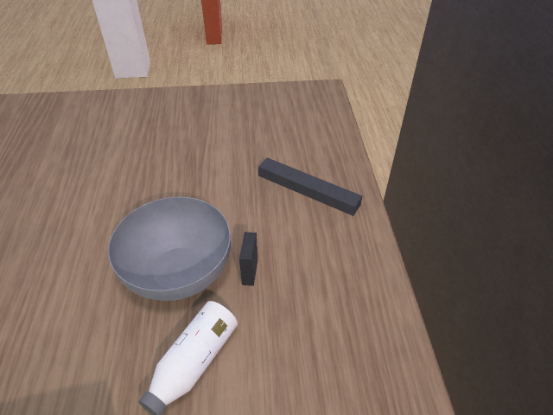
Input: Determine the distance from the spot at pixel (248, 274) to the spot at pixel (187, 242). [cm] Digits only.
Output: 12.5
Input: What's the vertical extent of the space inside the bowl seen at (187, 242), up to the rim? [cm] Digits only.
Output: 6.5
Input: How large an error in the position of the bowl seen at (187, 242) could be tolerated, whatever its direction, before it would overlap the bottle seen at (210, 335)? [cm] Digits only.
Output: 1.8
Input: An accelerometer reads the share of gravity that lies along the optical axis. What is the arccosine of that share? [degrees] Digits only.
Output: 43
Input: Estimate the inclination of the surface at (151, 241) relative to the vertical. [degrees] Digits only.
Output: 52
